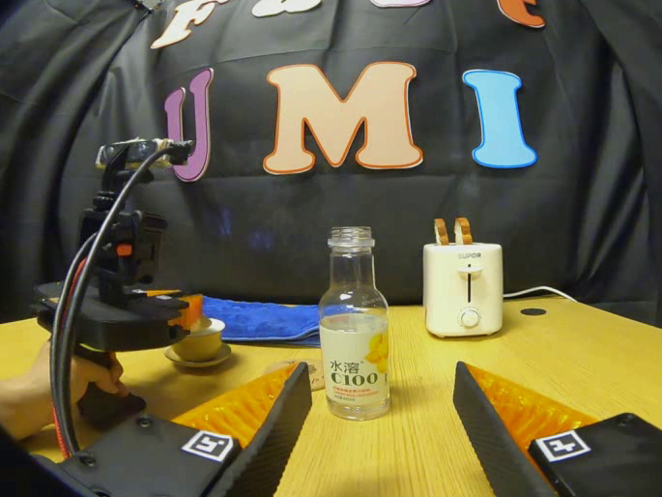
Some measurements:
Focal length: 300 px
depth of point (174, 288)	746 mm
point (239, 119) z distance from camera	627 mm
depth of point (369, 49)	546 mm
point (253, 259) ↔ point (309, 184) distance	246 mm
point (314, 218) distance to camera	654 mm
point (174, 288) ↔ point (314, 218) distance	484 mm
